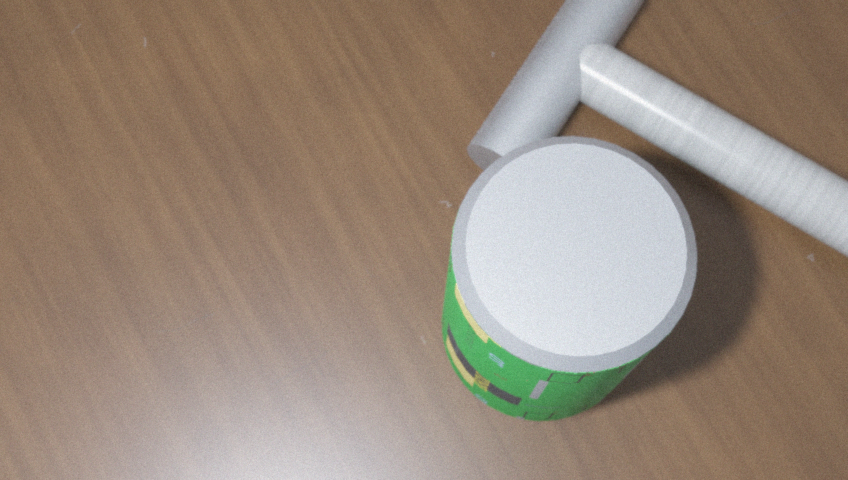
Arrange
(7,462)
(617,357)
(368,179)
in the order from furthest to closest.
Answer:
(368,179) → (7,462) → (617,357)

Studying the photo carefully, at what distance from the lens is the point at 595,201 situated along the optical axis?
359 mm

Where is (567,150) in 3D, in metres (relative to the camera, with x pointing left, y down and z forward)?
(-0.044, -0.027, 0.364)

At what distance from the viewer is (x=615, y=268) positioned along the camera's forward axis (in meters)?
0.353

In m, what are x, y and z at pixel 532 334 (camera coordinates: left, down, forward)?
(-0.032, 0.028, 0.347)

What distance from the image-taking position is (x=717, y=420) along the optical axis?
1.479ft

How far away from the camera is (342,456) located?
44.5 centimetres

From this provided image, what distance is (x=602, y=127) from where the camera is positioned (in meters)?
0.484

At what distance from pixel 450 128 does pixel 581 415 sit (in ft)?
0.414

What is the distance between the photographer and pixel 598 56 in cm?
46.6

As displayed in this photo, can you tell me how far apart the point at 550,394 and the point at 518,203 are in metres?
0.069

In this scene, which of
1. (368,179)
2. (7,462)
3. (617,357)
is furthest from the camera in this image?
(368,179)

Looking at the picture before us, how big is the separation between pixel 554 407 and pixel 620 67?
0.139 metres

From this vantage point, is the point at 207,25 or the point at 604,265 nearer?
the point at 604,265

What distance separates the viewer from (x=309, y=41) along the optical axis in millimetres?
493

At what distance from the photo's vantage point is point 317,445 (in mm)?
446

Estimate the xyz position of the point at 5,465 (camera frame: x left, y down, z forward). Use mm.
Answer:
(155, 84, 442)

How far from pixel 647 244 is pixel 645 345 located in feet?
0.099

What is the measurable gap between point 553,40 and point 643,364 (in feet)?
0.430

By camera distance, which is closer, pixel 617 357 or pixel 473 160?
pixel 617 357

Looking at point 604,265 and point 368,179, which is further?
point 368,179

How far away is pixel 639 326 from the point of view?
34.8 cm

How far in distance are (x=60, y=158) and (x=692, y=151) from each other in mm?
250
